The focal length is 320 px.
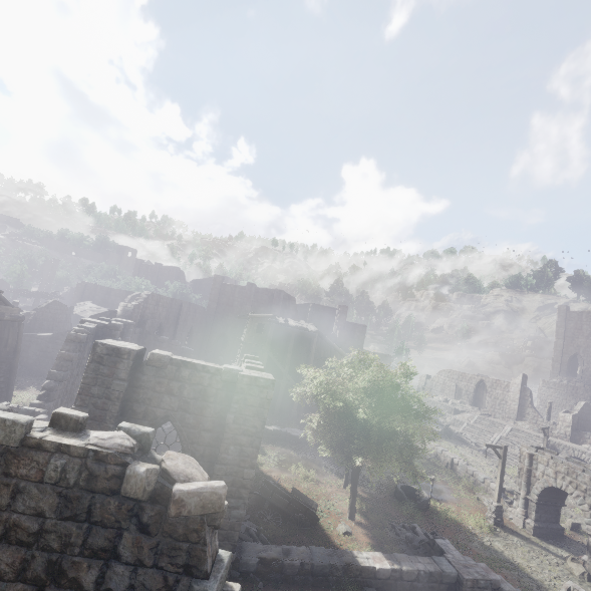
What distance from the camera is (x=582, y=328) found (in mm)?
51901

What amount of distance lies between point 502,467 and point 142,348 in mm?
22621

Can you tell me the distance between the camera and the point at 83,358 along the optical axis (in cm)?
1873

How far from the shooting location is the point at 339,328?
49.8 meters

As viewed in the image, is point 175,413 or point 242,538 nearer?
point 175,413

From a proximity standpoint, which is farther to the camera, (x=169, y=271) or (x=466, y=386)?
(x=169, y=271)

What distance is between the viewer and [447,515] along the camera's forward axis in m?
19.0

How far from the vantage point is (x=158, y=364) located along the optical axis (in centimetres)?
1081

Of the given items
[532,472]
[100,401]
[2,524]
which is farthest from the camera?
[532,472]

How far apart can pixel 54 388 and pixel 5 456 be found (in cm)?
1464

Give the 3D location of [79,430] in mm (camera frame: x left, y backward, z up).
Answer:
(3277, -4920, -2074)

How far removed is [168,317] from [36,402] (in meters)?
18.6

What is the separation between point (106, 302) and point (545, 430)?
55.7 metres

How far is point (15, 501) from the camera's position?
14.3 ft

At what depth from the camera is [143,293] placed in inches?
1162

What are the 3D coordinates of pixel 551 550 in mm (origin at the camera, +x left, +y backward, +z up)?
(-14878, -18301, -14879)

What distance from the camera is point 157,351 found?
436 inches

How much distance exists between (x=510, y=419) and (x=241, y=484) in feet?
138

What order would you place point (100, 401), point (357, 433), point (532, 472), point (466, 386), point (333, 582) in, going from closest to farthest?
point (100, 401) < point (333, 582) < point (357, 433) < point (532, 472) < point (466, 386)

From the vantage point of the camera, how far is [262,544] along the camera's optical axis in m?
11.7

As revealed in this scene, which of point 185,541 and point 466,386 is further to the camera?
point 466,386

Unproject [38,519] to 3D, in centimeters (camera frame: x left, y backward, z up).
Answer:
(346, -436, -303)

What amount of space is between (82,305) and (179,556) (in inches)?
1875
